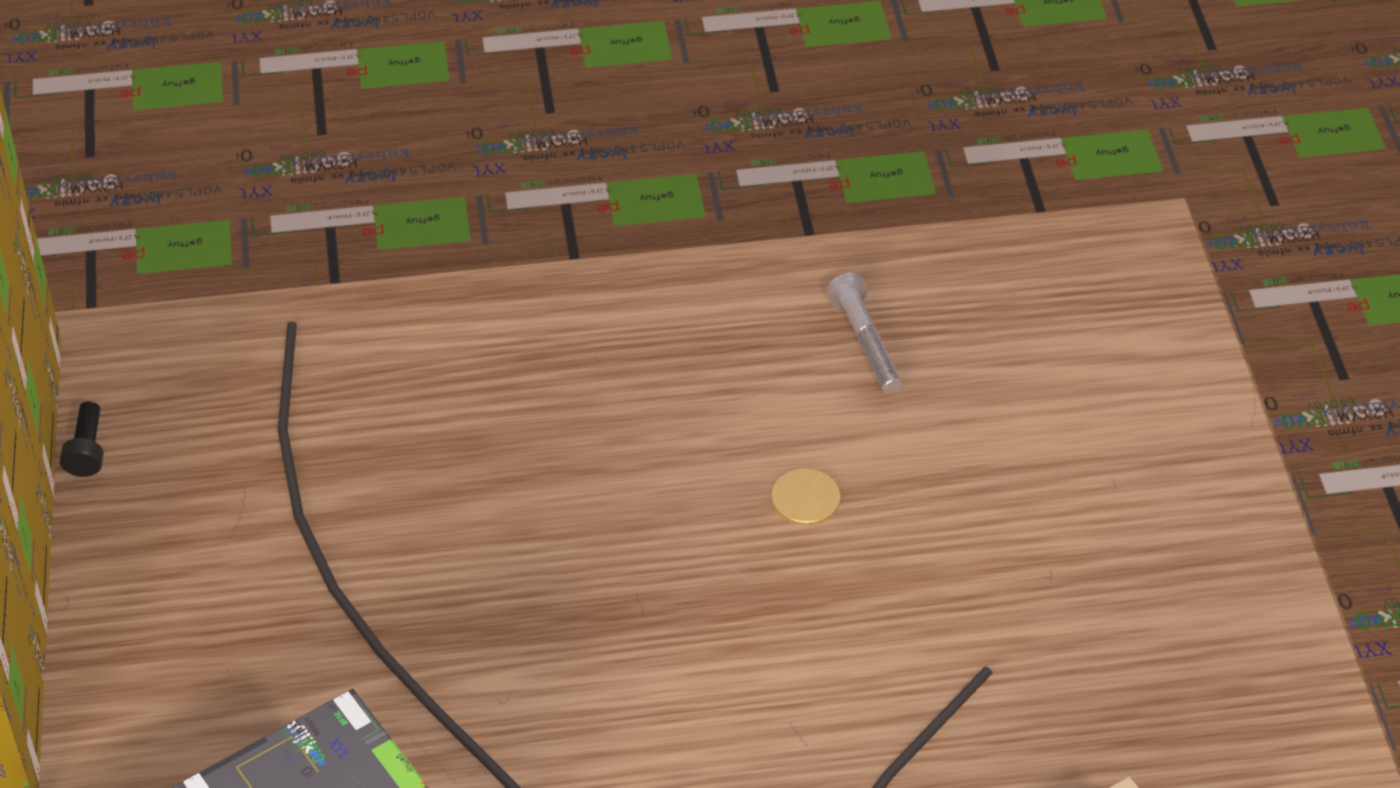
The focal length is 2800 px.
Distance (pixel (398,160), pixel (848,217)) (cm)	36.0
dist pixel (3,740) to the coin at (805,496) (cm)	29.8
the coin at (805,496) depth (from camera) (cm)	101.6
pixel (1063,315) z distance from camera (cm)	107.9
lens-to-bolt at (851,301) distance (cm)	106.8
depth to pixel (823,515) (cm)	101.0
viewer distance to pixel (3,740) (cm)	89.4
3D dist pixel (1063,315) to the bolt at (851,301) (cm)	8.3
